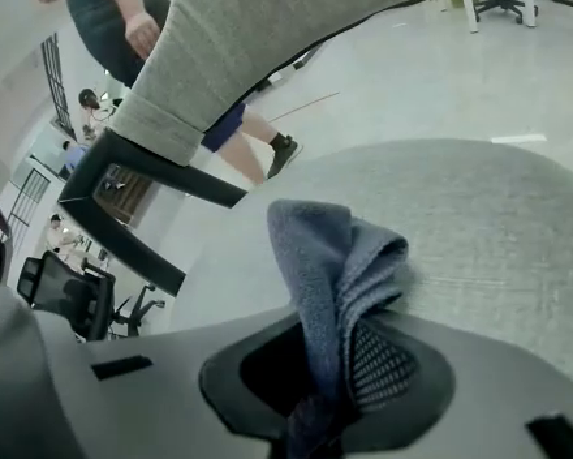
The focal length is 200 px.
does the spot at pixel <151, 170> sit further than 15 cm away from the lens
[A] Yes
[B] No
[A]
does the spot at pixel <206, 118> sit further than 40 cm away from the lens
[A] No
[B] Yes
[A]
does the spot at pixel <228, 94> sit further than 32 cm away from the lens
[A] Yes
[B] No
[B]
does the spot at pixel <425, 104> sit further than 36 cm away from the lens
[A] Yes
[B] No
[A]
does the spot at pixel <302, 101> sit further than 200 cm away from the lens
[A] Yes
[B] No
[B]
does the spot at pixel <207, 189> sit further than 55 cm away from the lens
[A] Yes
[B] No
[B]
